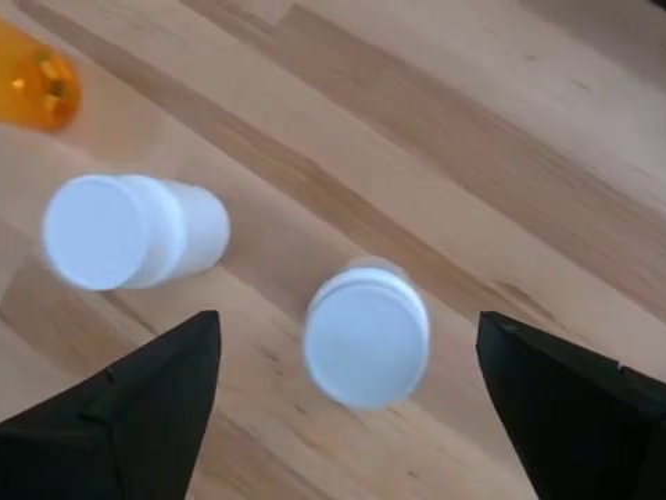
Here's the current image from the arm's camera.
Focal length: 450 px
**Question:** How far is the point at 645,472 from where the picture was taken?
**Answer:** The point at 645,472 sits about 62 millimeters away.

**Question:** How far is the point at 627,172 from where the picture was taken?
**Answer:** The point at 627,172 sits about 181 millimeters away.

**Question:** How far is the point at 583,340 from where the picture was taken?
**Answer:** The point at 583,340 sits about 188 millimeters away.

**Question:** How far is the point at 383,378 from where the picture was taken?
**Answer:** The point at 383,378 sits about 126 millimeters away.

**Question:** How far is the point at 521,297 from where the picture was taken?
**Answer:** The point at 521,297 sits about 189 millimeters away.

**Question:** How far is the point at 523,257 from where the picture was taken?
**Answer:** The point at 523,257 sits about 188 millimeters away.

